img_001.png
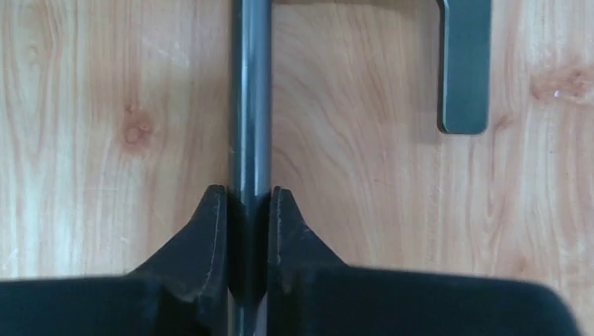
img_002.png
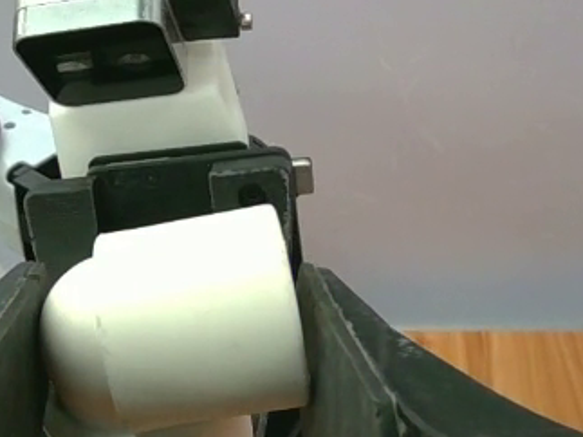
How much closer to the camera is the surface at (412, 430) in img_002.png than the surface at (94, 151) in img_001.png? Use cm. 6.7 cm.
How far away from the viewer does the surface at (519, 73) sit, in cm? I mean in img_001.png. About 17.7 cm.
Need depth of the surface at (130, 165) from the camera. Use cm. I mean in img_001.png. About 14.4 cm.
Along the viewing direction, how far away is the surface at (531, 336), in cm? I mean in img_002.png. About 76.3 cm.
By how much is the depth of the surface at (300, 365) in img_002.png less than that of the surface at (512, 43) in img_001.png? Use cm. 5.5 cm.
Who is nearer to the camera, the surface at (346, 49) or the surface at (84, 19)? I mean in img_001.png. The surface at (84, 19).
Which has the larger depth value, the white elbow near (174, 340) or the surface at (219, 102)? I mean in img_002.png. The surface at (219, 102).
